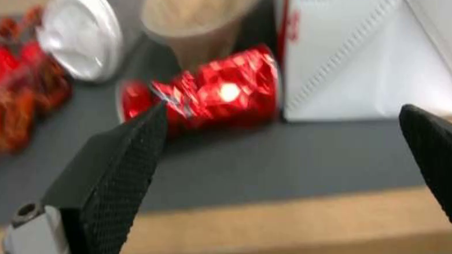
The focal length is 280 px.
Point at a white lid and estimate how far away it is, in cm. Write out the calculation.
Position in the image: (81, 34)
Edge pixels: (58, 61), (109, 5)
Size in the image = √((109 − 58)² + (61 − 5)²) = 76 px
Real size ≈ 8.4 cm
Distance = focal length × real size ÷ size in the image = 280 × 8.4 ÷ 76 = 30.9 cm
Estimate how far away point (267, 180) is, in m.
0.24
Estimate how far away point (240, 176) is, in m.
0.24
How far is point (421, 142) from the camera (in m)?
0.10
